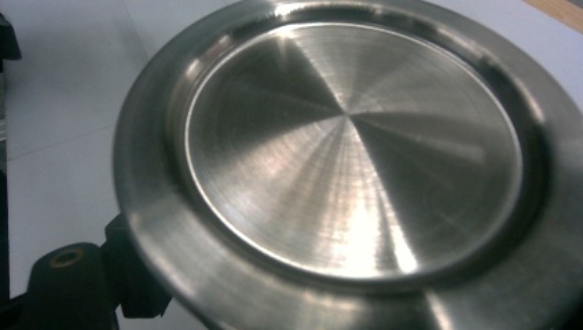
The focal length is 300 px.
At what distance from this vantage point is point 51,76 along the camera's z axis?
239 millimetres

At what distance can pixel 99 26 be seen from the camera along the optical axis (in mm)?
276

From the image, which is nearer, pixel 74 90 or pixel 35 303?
pixel 35 303

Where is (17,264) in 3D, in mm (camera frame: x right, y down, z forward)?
(-148, 54, 161)

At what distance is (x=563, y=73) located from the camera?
279mm

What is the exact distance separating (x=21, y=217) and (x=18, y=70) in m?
0.140

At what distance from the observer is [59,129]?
0.211 metres

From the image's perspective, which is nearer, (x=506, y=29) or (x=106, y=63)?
(x=106, y=63)

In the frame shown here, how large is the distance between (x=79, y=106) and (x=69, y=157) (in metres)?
0.048

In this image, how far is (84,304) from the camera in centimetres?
5.1

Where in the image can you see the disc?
[358,157]

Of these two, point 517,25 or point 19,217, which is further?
point 517,25

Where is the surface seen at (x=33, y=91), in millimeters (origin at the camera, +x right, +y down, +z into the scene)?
(-199, -57, 229)

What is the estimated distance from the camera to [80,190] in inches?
7.33

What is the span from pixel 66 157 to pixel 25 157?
2.6 centimetres

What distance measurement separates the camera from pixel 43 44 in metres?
0.258

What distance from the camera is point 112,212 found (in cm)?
18.0

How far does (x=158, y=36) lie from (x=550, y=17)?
0.411m
